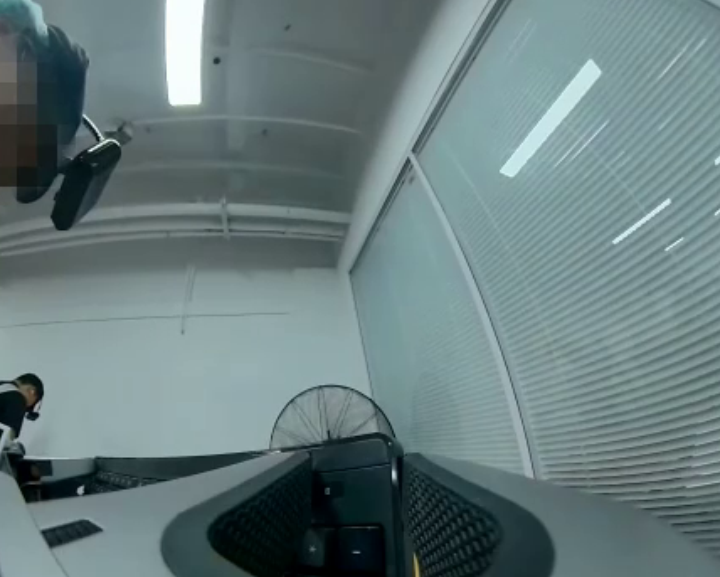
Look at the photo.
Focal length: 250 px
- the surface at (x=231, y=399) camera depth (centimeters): 133.3
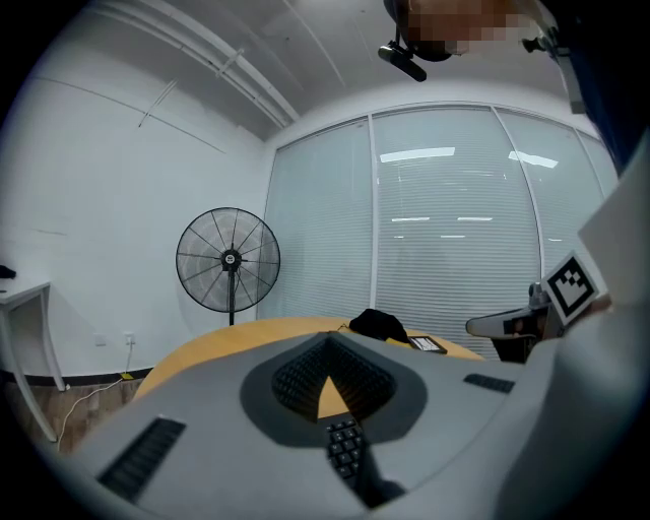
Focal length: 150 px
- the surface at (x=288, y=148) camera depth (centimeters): 142.5
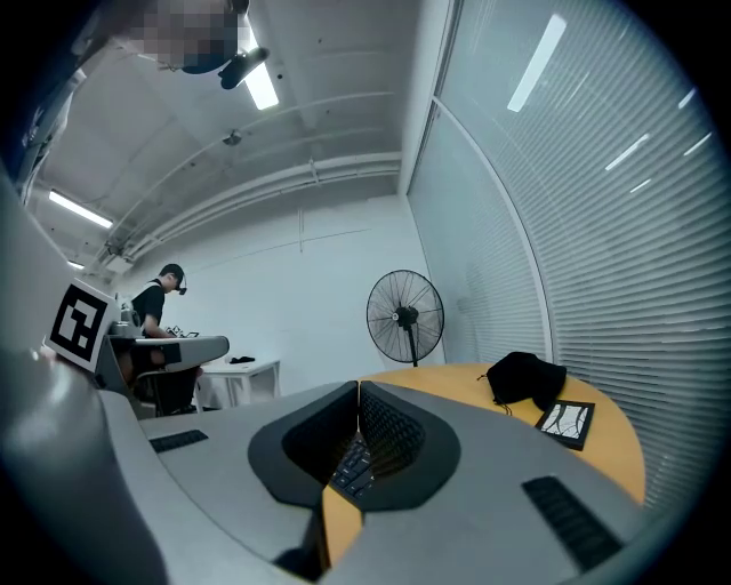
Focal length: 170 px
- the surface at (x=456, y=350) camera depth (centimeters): 126.3
